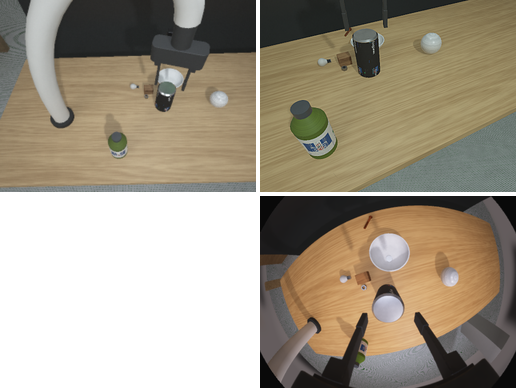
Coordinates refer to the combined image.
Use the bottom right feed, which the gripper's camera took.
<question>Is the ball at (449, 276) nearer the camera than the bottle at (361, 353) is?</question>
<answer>Yes.</answer>
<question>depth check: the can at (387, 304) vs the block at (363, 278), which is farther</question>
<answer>block</answer>
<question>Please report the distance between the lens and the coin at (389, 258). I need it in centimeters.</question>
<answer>25.3</answer>
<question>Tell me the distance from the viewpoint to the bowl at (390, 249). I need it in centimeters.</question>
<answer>24.8</answer>
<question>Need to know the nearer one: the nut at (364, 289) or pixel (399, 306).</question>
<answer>pixel (399, 306)</answer>
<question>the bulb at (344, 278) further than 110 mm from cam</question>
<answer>Yes.</answer>
